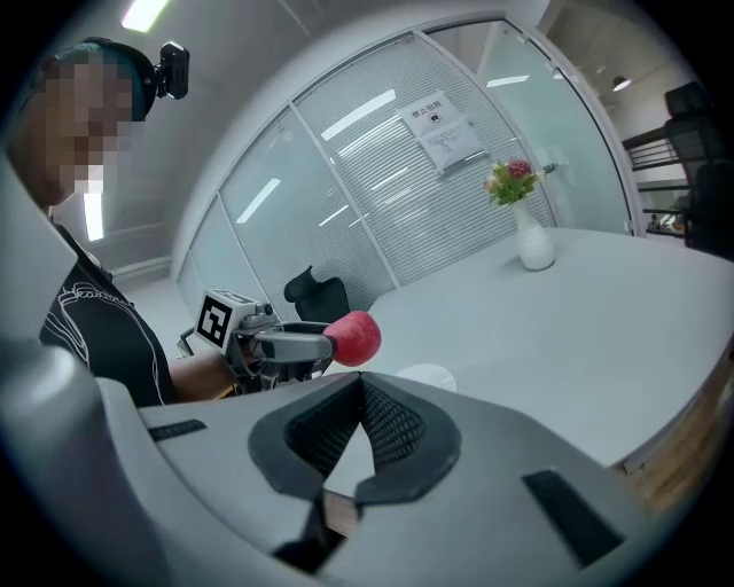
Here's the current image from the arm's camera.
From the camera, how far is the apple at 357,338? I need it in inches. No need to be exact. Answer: 8
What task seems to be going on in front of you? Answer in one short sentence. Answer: A person seems to be using a hand-held gripper to move a round red fruit over a white table.
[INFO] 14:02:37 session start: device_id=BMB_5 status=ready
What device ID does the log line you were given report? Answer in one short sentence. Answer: The device ID in the log is BMB_5.
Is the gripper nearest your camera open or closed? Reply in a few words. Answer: Partly open, holding nothing
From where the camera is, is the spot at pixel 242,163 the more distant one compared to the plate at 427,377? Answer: Yes.
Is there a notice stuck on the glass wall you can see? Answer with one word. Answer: Yes
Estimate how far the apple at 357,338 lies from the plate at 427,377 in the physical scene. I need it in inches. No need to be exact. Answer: 8
